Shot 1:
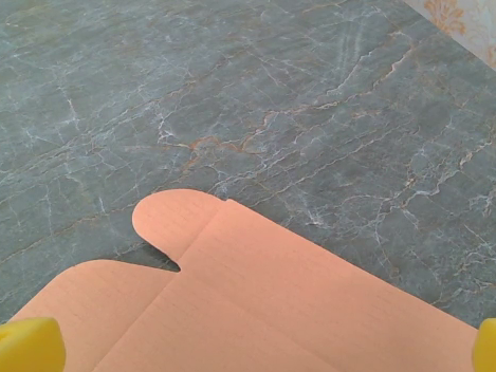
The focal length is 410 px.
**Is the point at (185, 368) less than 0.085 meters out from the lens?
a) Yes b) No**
b) No

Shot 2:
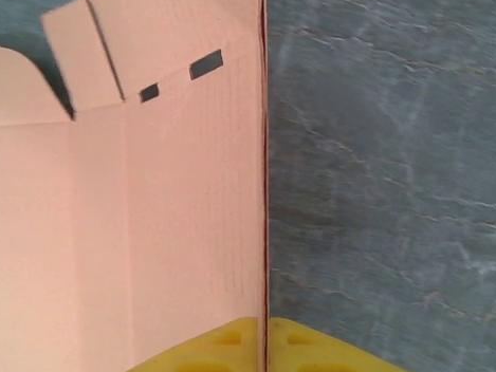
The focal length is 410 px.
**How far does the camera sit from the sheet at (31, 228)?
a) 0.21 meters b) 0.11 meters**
a) 0.21 meters

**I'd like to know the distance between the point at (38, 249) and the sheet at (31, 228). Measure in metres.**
0.01 meters

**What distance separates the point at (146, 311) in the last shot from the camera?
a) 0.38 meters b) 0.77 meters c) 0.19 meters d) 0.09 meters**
c) 0.19 meters

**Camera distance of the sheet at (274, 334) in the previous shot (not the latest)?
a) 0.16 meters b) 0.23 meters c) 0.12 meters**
a) 0.16 meters

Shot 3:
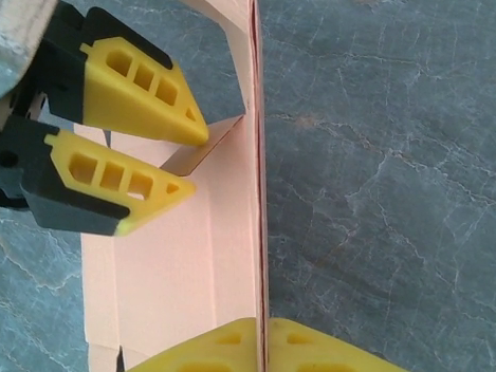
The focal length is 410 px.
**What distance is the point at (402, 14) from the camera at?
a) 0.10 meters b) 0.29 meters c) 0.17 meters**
b) 0.29 meters

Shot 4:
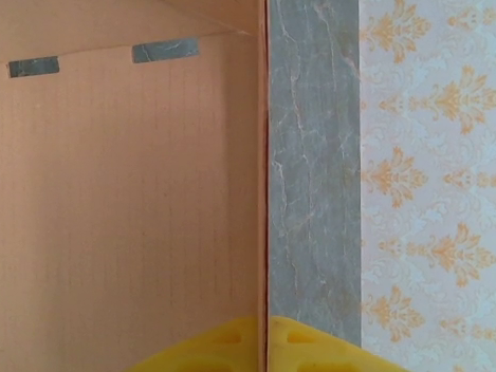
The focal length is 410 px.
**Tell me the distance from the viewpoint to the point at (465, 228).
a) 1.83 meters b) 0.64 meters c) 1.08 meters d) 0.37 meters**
d) 0.37 meters

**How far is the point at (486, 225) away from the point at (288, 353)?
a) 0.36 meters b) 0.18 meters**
a) 0.36 meters

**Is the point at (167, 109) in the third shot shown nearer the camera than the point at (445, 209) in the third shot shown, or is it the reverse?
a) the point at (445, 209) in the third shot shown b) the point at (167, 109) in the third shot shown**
b) the point at (167, 109) in the third shot shown

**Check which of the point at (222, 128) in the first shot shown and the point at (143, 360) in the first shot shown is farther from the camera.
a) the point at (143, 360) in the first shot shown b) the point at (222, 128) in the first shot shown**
b) the point at (222, 128) in the first shot shown

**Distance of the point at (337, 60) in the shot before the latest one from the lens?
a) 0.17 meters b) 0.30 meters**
b) 0.30 meters

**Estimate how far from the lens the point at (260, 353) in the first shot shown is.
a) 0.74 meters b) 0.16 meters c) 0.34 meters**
b) 0.16 meters

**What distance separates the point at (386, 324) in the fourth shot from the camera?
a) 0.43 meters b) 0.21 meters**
a) 0.43 meters

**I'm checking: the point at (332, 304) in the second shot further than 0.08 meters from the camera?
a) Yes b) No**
a) Yes

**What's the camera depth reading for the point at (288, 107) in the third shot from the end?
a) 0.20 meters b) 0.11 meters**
a) 0.20 meters

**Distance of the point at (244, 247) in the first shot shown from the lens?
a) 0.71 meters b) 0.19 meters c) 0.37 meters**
b) 0.19 meters

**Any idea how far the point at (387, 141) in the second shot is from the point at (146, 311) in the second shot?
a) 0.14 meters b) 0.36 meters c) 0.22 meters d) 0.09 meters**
a) 0.14 meters

